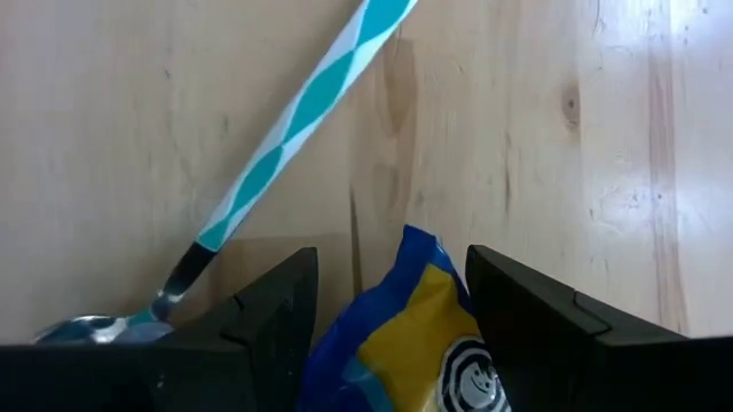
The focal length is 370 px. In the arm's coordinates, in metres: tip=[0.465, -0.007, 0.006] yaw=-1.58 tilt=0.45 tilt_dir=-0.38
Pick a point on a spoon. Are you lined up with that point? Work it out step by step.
Spoon: at (347, 55)
Going straight down, the gripper lands at: (401, 266)
Offset right in the picture ~ -0.017 m
Offset up in the picture ~ 0.062 m
Picture right, in the arm's axes = (cos(yaw), sin(yaw)) = (cos(-1.58), sin(-1.58)) = (-0.009, -1.000)
Picture up, in the arm's axes = (-sin(yaw), cos(yaw)) = (1.000, -0.009)
Move = offset right * picture right + offset up * picture up = -0.017 * (-0.009, -1.000) + 0.062 * (1.000, -0.009) = (0.062, 0.016) m
Goal = tip + move = (0.465, -0.007) + (0.062, 0.016) = (0.527, 0.009) m
Length of the move = sqrt(0.062**2 + 0.016**2) = 0.064 m
Lined up (within 0.02 m)? 0.064 >= 0.02, so no
